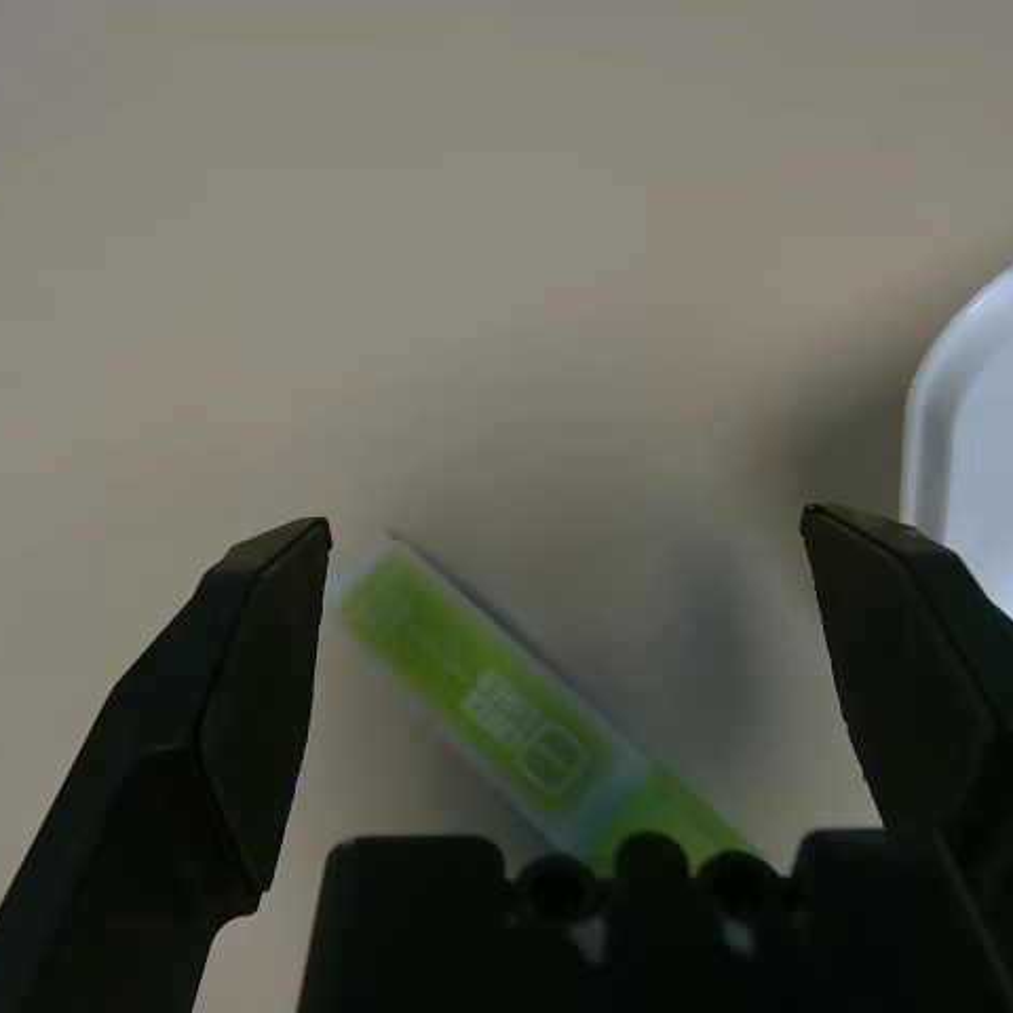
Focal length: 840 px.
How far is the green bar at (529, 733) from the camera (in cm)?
17.2
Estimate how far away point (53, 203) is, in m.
0.239
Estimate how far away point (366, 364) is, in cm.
21.1
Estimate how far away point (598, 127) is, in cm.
22.7
